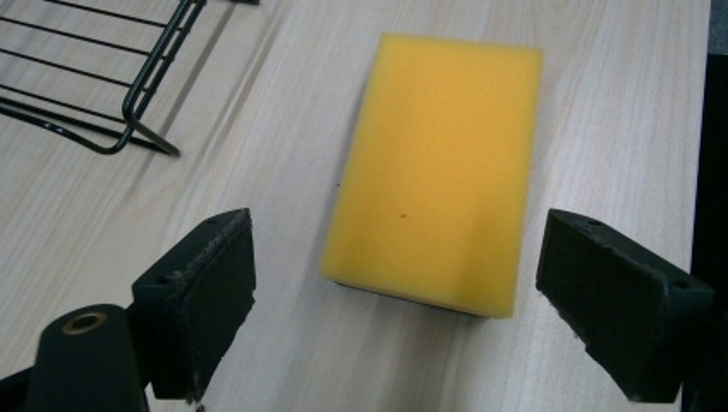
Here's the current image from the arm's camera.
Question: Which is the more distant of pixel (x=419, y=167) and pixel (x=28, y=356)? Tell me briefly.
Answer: Pixel (x=28, y=356) is the farther one.

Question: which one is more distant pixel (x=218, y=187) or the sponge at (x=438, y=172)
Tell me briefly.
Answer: Probably pixel (x=218, y=187).

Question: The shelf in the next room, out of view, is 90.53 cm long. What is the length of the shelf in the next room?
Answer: 90.53 cm

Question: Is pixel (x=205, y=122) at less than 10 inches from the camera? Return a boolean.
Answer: True

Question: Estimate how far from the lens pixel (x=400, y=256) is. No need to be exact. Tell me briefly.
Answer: It's roughly 5 inches from the lens.

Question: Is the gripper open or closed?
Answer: Open

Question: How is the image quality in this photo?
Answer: Slightly soft and grainy

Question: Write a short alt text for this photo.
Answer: A yellow sponge lies on a pale wood-grain table between two black gripper fingers, with part of a black wire rack nearby.

